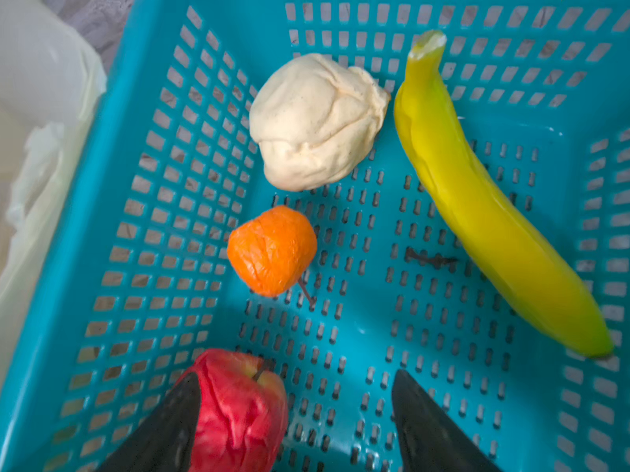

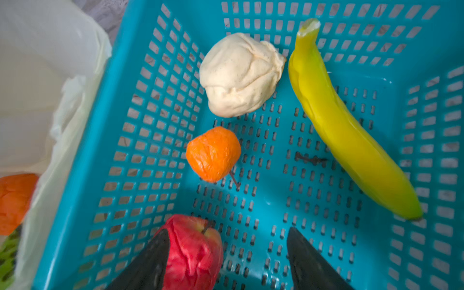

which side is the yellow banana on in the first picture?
Right.
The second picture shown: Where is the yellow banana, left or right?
Right.
